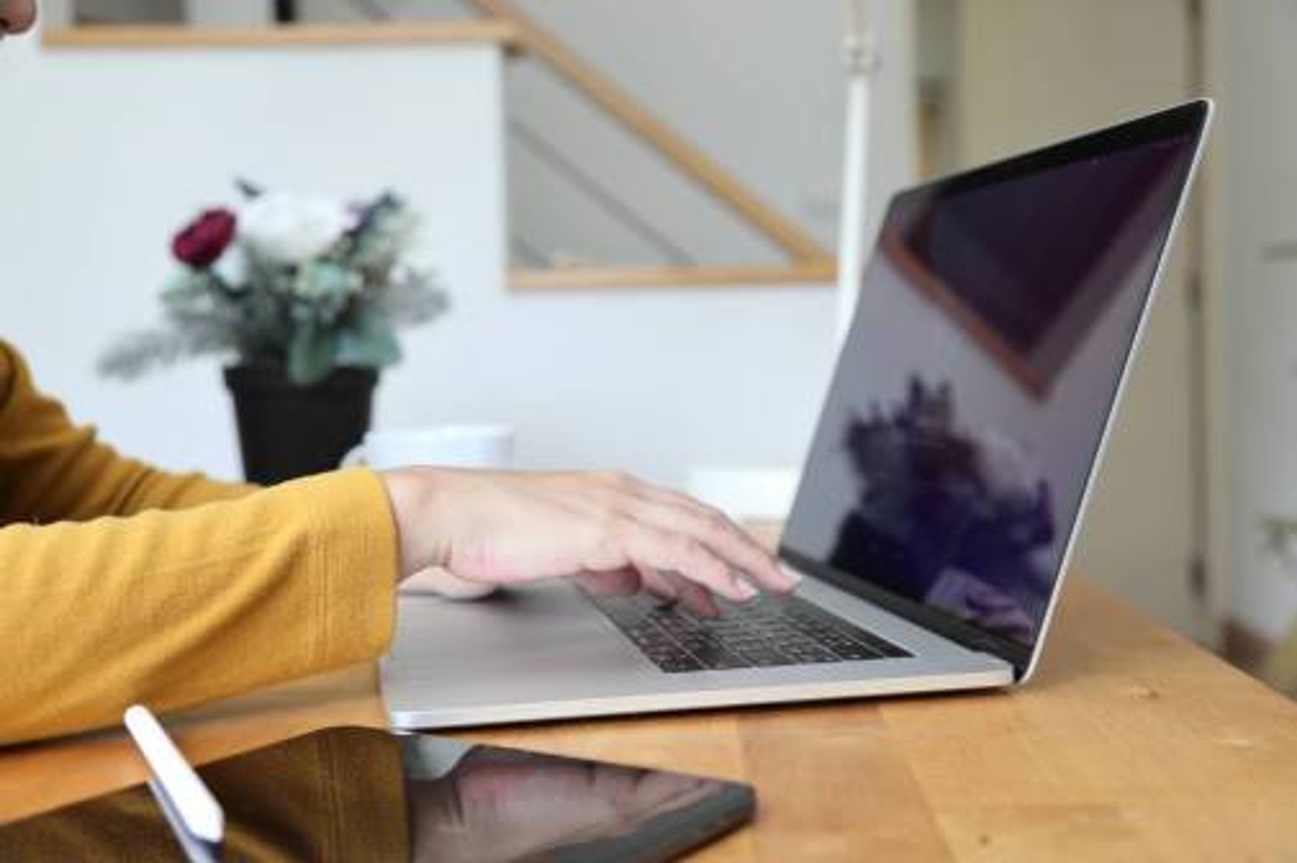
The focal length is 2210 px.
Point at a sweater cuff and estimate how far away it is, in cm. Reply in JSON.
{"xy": [350, 566], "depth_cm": 86.0}
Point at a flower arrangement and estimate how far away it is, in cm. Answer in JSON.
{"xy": [288, 288], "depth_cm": 144.4}
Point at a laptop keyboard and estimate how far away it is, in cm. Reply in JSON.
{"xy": [740, 633], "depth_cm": 95.6}
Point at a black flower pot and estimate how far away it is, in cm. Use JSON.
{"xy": [299, 419], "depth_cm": 144.8}
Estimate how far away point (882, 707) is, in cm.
85.4
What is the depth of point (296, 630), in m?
0.864
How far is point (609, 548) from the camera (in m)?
0.893
